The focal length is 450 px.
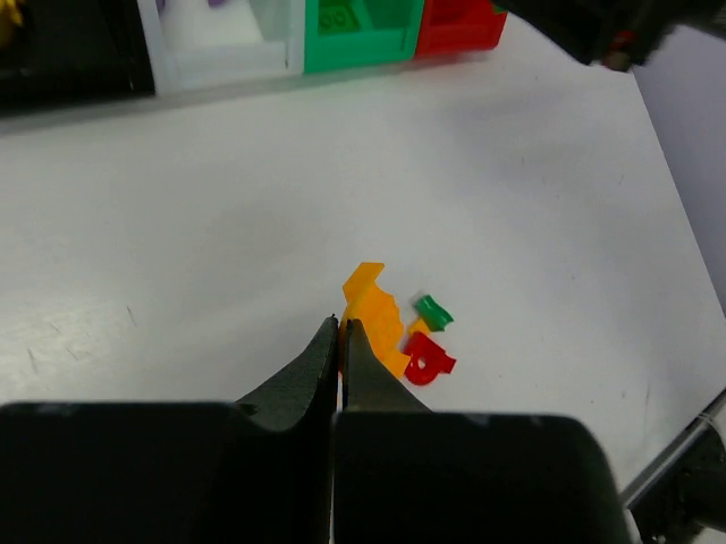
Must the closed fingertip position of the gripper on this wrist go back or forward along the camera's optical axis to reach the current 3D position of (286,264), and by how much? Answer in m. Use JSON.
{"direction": "forward", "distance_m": 0.225}

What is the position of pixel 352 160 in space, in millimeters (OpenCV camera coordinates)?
(-9, -107, 417)

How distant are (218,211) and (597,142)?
0.50 m

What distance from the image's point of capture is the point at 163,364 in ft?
1.06

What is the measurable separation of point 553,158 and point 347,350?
0.52 m

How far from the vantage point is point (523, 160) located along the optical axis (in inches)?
20.37

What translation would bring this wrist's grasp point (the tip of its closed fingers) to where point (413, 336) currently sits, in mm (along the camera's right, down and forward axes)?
(53, 38, 252)

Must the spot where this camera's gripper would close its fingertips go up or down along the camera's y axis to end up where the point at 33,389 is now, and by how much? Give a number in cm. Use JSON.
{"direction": "down", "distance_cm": 5.7}

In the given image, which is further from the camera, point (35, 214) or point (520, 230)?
point (520, 230)

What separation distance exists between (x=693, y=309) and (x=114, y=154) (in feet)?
2.40

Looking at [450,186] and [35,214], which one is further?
[450,186]

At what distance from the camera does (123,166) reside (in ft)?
1.08

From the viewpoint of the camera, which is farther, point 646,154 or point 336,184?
point 646,154

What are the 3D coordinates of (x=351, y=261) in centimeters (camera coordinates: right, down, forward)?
(-0.9, -1.2, 40.1)

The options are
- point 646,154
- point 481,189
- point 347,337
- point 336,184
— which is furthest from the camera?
point 646,154

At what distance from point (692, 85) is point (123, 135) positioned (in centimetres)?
73.2

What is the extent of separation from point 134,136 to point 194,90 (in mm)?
64

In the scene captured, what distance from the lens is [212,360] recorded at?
337 millimetres

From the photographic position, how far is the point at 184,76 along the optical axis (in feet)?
1.06

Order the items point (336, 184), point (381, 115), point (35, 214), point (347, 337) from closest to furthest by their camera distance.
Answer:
1. point (347, 337)
2. point (35, 214)
3. point (336, 184)
4. point (381, 115)

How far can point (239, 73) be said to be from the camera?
34.7 centimetres

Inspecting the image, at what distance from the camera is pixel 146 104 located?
1.129 ft

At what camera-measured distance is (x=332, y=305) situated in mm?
386

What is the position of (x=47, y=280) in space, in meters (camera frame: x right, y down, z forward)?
(-0.214, 0.004, 0.299)

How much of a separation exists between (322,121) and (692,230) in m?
0.62

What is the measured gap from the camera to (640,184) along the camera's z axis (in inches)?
24.12

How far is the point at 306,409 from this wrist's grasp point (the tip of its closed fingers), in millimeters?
74
